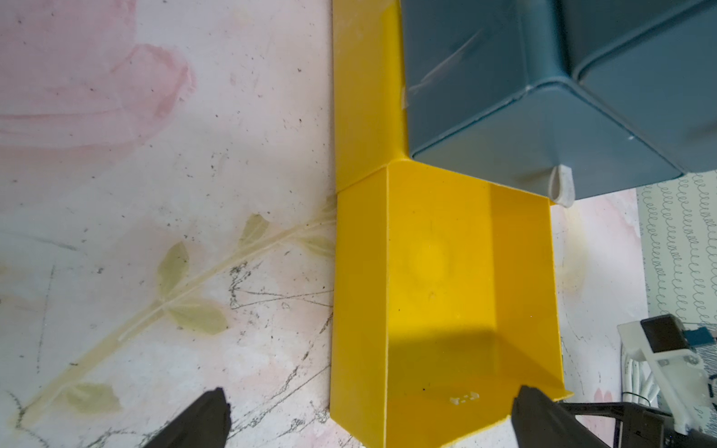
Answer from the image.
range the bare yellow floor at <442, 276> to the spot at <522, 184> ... 0.10 m
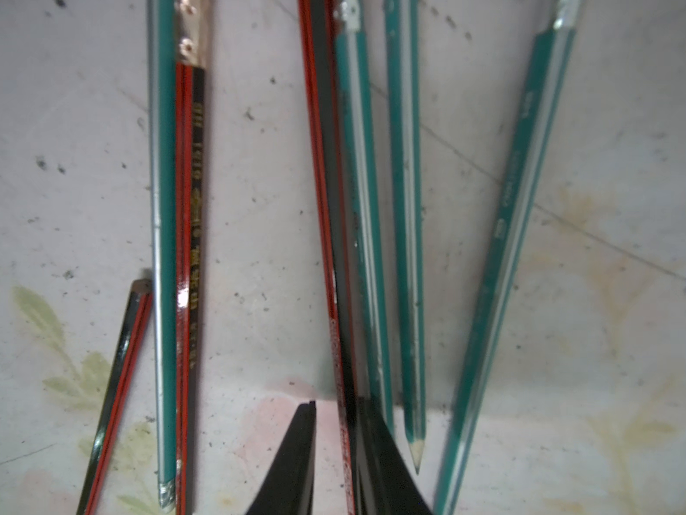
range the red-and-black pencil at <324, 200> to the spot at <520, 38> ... 0.06 m
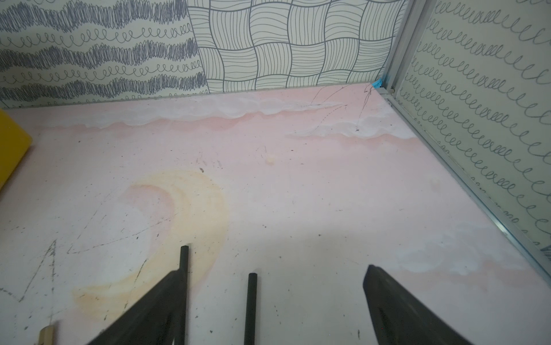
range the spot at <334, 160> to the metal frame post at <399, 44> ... 0.30 m
